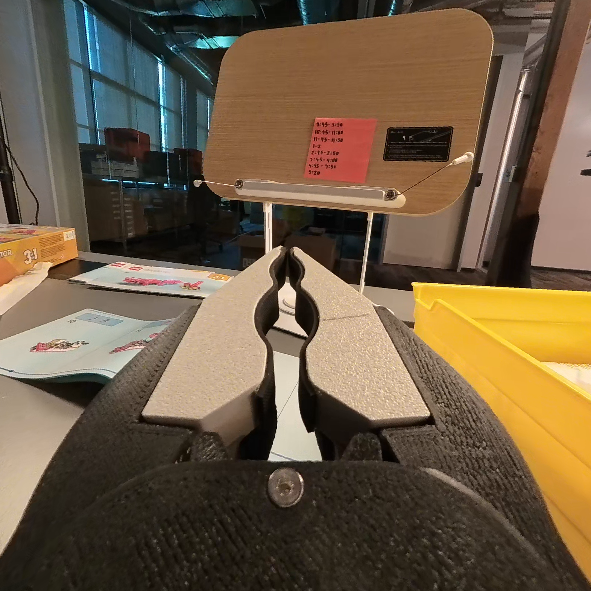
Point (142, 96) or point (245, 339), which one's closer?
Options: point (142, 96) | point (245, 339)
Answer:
point (245, 339)
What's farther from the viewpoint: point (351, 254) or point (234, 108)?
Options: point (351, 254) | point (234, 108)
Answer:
point (351, 254)
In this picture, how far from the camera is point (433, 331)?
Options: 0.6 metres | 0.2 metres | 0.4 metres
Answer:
0.2 metres
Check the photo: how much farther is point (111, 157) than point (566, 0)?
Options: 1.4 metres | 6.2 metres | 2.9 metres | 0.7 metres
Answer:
1.4 metres
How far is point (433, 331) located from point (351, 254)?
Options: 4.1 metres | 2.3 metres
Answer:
4.1 metres
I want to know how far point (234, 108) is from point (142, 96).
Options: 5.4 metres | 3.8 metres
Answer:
5.4 metres
